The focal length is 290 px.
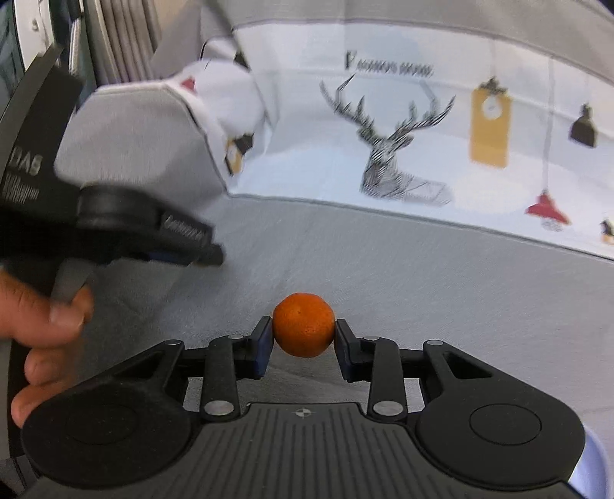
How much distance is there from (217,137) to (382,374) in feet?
1.110

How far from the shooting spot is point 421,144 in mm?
356

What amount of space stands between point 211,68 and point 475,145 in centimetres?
39.1

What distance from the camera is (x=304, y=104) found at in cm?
37.4

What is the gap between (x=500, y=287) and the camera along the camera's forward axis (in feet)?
0.757

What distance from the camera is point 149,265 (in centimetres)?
28.7

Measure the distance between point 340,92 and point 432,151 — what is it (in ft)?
0.505

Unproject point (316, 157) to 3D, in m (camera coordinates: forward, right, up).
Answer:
(0.402, 0.016, 0.146)

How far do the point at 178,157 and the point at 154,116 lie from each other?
55 millimetres

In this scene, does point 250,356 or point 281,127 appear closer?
point 250,356

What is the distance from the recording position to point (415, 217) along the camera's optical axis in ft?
1.018

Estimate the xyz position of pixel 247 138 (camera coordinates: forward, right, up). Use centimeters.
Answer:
(38.2, -8.3, 17.1)

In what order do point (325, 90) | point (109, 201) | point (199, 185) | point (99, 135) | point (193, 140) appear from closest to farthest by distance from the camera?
point (109, 201) → point (99, 135) → point (193, 140) → point (199, 185) → point (325, 90)

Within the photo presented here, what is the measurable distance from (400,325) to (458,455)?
7.60 inches

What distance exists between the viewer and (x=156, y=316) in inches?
9.84

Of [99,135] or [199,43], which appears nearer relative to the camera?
[99,135]

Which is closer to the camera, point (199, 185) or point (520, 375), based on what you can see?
point (520, 375)

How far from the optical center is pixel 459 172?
34.0 centimetres

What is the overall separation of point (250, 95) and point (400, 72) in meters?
0.218

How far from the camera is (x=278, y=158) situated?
1.363ft

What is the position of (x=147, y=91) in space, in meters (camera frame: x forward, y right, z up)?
(0.253, -0.182, 0.192)

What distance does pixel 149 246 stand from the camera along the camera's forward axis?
0.388 ft

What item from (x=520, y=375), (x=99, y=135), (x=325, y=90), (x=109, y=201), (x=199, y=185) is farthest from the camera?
(x=325, y=90)
